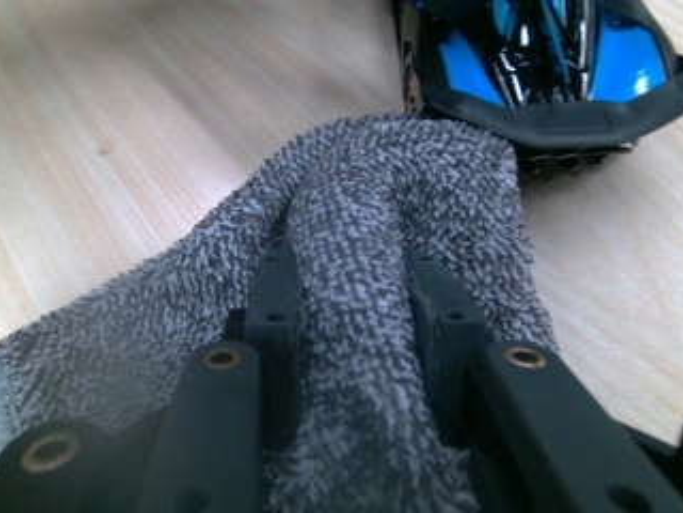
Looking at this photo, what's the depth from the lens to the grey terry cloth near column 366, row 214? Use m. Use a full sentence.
The camera is 0.086 metres from the grey terry cloth near column 366, row 214.

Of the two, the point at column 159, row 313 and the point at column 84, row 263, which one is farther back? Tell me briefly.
The point at column 84, row 263.

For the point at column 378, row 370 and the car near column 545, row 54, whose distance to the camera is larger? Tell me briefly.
The car near column 545, row 54, it's more distant.

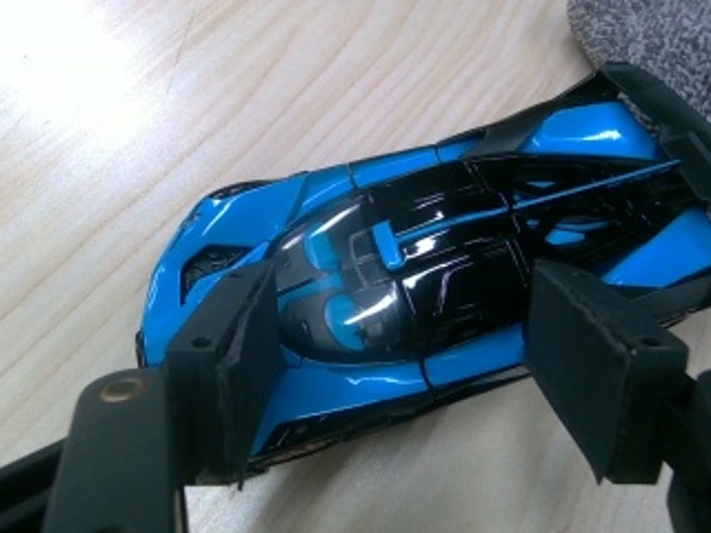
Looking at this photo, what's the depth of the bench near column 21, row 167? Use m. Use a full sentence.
The camera is 0.159 metres from the bench near column 21, row 167.

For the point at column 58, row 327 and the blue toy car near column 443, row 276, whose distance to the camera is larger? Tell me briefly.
The point at column 58, row 327, it's more distant.

